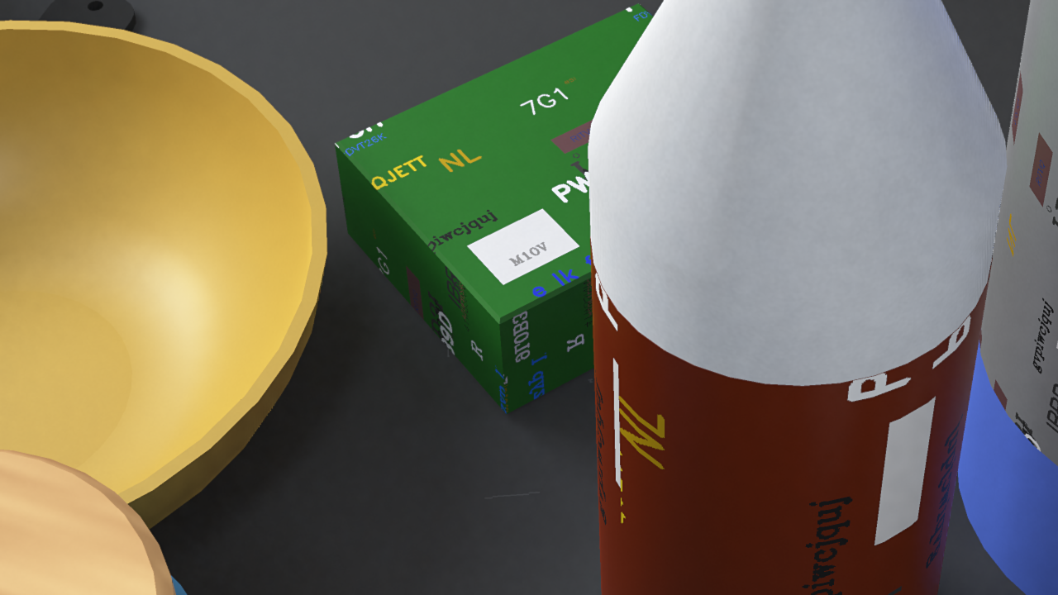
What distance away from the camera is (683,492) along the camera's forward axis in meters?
0.326

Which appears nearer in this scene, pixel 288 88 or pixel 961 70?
pixel 961 70

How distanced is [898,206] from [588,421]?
0.167 meters

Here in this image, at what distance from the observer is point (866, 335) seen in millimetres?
294

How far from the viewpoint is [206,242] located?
46.3 centimetres

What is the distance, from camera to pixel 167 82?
0.467m

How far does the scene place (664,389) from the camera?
31.1 cm

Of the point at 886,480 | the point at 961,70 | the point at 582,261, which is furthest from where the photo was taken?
the point at 582,261

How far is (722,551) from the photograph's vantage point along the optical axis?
33.1 cm

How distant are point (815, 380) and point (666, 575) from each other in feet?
0.194

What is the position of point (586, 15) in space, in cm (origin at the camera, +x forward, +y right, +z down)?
(53.3, 1.4, -7.1)

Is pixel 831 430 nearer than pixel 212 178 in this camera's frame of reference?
Yes

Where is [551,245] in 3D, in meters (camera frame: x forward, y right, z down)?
(0.436, 0.005, -0.011)

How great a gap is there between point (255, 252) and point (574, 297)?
71 millimetres

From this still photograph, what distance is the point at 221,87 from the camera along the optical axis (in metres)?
0.456

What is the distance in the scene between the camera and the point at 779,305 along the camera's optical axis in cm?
28.8

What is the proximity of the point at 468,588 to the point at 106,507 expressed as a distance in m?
0.142

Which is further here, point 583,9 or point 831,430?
point 583,9

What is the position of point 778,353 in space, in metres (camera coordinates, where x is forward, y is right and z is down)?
(0.295, 0.035, 0.008)

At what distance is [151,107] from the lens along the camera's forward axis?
47.1 centimetres

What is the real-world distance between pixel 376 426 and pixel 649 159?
166mm

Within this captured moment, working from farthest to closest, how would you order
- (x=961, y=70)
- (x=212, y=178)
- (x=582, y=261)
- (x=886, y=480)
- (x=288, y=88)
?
(x=288, y=88) → (x=212, y=178) → (x=582, y=261) → (x=886, y=480) → (x=961, y=70)

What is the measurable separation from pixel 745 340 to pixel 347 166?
0.184 meters
